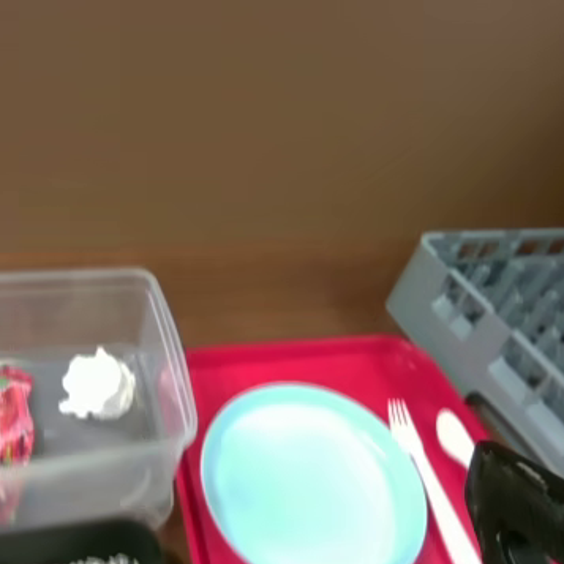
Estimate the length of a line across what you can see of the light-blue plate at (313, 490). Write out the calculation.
True size ≈ 18.0 cm
Edge pixels: (203, 476), (417, 476)
Size in the image = 417 − 203 = 214 px
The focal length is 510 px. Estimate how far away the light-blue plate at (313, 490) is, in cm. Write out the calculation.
Depth = focal length × true size / size in the image = 510 × 18.0 / 214 = 42.9 cm
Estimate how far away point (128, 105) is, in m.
0.539
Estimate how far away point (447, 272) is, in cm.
54.6
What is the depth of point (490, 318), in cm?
49.5
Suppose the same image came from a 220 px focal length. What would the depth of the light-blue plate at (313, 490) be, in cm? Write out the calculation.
Depth = focal length × true size / size in the image = 220 × 18.0 / 214 = 18.5 cm
